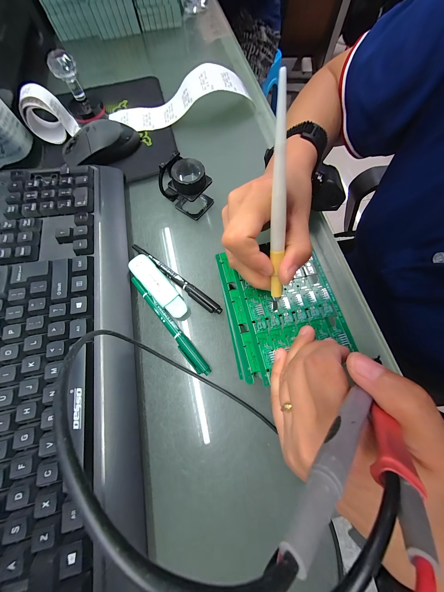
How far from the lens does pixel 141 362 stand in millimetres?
206

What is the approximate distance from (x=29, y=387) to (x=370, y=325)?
0.34 metres

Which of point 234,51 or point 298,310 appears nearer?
point 298,310

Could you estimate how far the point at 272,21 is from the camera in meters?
0.71

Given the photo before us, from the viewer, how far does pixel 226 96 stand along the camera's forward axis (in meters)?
0.30

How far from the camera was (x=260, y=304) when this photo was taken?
0.18 meters

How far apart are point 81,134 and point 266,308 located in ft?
1.15

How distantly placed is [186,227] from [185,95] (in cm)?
23.4

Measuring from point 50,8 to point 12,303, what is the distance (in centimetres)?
63.6

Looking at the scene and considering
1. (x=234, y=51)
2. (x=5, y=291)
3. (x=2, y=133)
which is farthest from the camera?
(x=234, y=51)

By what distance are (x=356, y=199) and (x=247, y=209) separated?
518 millimetres

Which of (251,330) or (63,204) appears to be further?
(63,204)

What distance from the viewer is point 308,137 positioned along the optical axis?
0.20m

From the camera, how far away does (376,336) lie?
21.0cm

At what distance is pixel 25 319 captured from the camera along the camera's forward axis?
0.612 feet

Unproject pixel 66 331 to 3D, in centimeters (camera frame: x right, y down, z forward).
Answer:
(-15.0, 3.5, 18.6)

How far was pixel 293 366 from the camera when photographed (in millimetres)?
134

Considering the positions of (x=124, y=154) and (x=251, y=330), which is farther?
(x=124, y=154)

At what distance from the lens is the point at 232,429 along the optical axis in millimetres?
185

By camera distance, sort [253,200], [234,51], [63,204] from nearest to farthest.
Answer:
1. [253,200]
2. [63,204]
3. [234,51]

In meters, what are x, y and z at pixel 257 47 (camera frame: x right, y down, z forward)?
(0.130, -0.911, 0.707)

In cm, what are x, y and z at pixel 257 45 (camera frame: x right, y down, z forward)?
(12.9, -91.8, 70.8)

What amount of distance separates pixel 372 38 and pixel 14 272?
0.45 m
